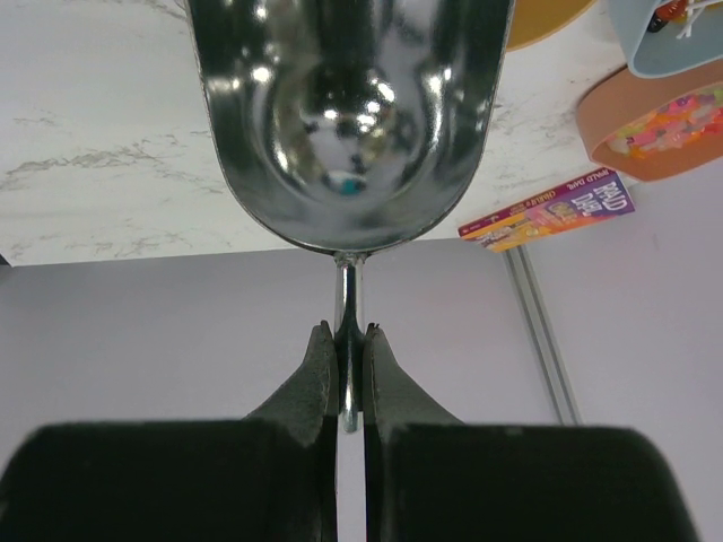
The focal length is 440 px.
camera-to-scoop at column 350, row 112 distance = 10.0 centimeters.
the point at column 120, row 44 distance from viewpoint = 20.8 centimeters.
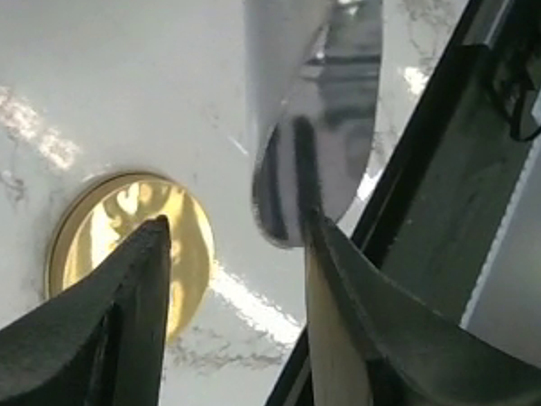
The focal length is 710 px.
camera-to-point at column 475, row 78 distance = 51.3 centimeters.
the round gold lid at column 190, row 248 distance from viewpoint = 33.6 centimeters.
